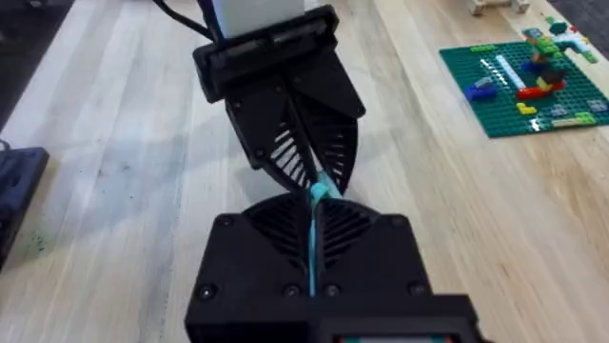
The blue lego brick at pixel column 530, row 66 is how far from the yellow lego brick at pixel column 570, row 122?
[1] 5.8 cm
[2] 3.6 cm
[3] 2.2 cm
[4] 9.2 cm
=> [4]
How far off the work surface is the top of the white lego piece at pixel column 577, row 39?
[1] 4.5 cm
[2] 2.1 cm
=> [1]
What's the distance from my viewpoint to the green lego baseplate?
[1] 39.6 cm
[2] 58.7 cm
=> [1]
